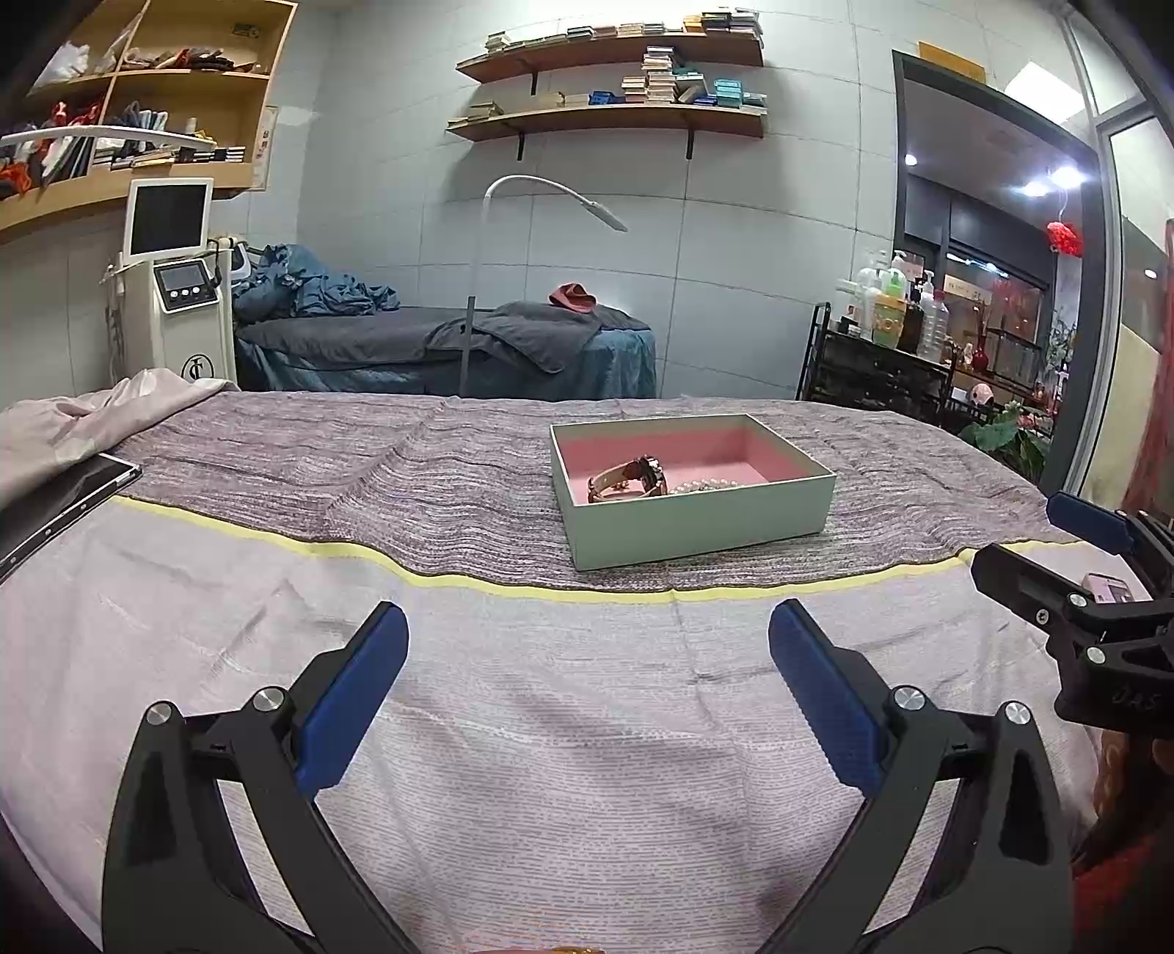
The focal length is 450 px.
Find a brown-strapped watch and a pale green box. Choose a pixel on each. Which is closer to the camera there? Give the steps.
Brown-strapped watch: pixel (646, 468), depth ≈ 35.4 cm
Pale green box: pixel (679, 525), depth ≈ 28.4 cm
Comparison: 28.4 < 35.4
Closer: pale green box
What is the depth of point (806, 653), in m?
0.083
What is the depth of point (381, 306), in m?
1.671
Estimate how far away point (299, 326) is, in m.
1.315
